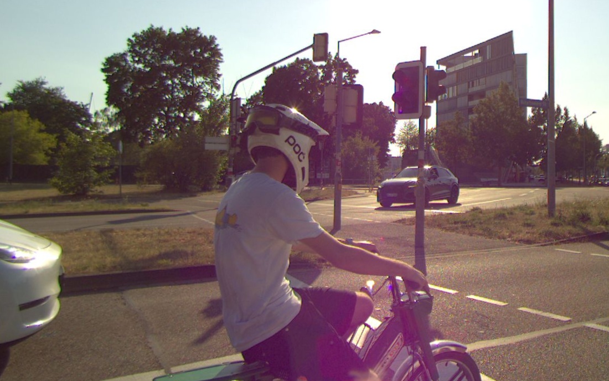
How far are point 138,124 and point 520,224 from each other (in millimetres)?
70673

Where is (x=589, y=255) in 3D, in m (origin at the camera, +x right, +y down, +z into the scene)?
(4.54, 1.01, 8.17)

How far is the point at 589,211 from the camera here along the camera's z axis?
12872 millimetres

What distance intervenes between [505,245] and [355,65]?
6081 cm

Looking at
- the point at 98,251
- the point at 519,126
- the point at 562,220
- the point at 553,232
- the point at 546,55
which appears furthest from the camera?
the point at 519,126

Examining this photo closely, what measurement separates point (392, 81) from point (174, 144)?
26.3 m

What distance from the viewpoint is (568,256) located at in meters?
7.99

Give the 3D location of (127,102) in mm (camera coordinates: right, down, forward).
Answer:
(-22390, -11034, 74090)

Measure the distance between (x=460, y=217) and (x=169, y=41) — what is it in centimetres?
6384

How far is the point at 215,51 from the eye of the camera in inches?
3002

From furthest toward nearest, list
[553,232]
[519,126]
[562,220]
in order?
[519,126] → [562,220] → [553,232]

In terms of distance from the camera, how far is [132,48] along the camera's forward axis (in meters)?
71.6

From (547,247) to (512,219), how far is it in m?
3.30

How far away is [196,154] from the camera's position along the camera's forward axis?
1333 inches

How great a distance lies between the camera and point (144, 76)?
244 ft

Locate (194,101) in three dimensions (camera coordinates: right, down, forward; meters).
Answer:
(-15.77, -12.68, 82.89)

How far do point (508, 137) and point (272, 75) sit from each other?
104 feet

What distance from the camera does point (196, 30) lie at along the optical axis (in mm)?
74657

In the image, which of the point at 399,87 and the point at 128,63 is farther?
the point at 128,63

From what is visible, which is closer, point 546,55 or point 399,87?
point 399,87

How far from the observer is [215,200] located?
2.22m

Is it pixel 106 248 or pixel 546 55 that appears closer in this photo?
pixel 106 248

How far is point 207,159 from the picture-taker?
33.6m
